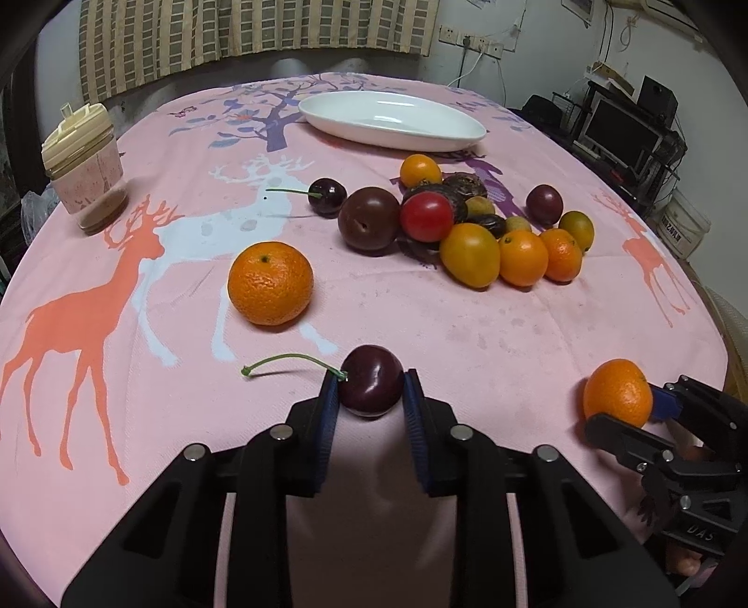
### Does the loose mandarin seen at (270, 282) measure less than 7 centimetres from side to side? Return a boolean.
True

### Which of these is closer to the viewer: the dark plum seen at (369, 218) or the loose mandarin seen at (270, 282)?
loose mandarin

